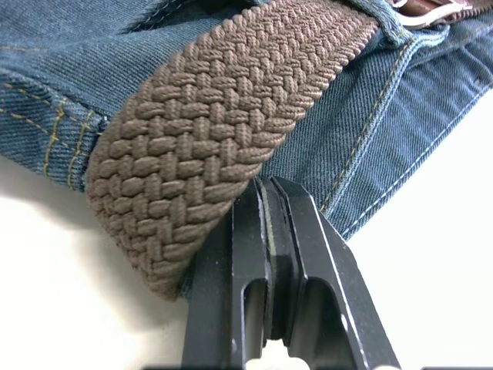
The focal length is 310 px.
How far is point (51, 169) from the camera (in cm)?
8.1
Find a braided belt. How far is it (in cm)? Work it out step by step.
Location: (224, 123)
Endpoints: (154, 71), (268, 159)
Size in the image = √((268 − 154)² + (159 − 71)²) = 144 px
Physical size ≈ 3.3 cm
Distance from the camera = focal length × physical size ÷ size in the image = 310 × 3.3 ÷ 144 = 7.1 cm
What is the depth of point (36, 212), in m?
0.10
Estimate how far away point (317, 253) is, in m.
0.06
